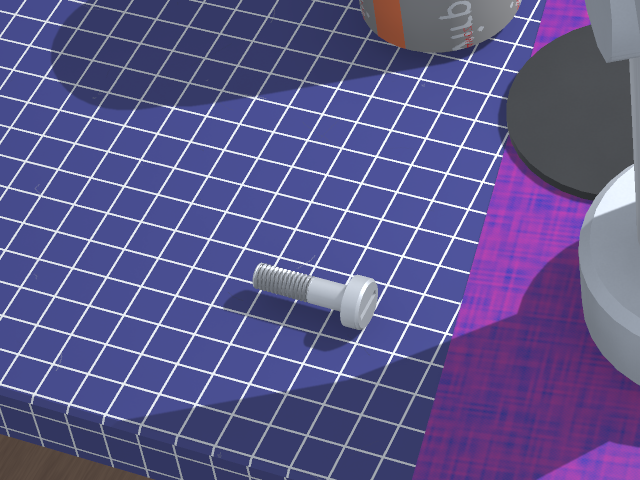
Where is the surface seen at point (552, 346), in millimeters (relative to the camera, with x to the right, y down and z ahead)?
(82, 37, 933)

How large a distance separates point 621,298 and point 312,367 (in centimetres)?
11.6

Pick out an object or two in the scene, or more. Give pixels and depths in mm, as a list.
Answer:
- bolt [322, 292]: 945 mm

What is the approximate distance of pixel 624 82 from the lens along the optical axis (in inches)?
39.71

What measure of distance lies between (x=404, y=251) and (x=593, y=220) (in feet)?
0.266

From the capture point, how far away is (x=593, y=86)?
3.311 feet

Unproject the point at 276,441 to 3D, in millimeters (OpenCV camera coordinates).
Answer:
(-15, 70, 920)

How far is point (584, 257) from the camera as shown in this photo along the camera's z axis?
915mm

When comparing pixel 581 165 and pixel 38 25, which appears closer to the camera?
pixel 581 165

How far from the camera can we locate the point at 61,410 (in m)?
0.943

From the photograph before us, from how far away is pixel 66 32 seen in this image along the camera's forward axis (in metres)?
1.071

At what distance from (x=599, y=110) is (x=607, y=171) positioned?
0.104 feet

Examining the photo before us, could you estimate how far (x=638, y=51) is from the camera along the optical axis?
794 mm

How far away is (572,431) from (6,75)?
29.1cm

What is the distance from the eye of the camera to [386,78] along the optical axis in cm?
103.2

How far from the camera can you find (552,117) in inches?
39.41

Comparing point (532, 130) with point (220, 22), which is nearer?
point (532, 130)

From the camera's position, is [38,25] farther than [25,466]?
No
